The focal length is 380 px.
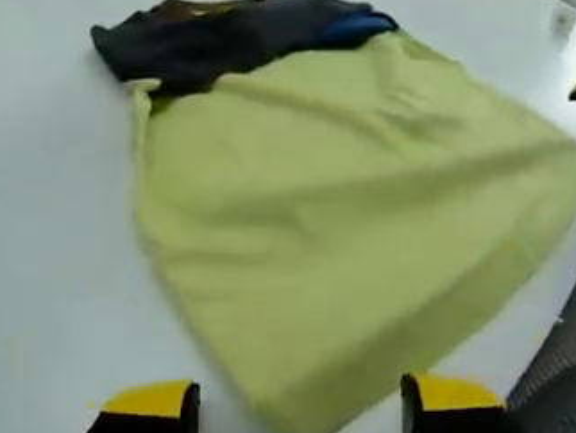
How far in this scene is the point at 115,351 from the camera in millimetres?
141

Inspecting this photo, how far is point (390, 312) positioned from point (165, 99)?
206 mm

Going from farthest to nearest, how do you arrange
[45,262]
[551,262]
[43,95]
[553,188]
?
[43,95]
[553,188]
[551,262]
[45,262]

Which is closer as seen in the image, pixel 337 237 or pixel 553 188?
pixel 337 237

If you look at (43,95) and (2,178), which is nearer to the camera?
(2,178)

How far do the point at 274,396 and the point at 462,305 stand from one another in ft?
0.313

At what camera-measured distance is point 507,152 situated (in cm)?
24.4

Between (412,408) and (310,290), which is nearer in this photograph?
(412,408)

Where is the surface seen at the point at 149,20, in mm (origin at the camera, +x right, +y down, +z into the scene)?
(-140, -194, 326)

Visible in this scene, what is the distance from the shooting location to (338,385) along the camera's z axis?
13.4cm

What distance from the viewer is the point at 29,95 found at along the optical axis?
0.858 feet

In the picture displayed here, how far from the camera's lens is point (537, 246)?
0.645ft

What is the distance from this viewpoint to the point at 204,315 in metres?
0.154

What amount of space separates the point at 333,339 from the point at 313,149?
0.409 ft

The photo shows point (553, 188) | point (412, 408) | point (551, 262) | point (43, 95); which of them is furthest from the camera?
point (43, 95)

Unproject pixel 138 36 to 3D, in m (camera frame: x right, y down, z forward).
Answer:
(-0.134, -0.158, 0.292)

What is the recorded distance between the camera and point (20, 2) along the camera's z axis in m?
0.464

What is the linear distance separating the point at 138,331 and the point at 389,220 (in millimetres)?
134

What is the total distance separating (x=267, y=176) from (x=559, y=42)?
2.506 ft

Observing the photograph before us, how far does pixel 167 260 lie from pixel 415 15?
19.73 inches

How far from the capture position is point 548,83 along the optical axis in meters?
0.393

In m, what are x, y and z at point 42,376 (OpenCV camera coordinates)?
(-0.106, 0.069, 0.127)

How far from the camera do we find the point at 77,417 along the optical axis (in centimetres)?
11.9
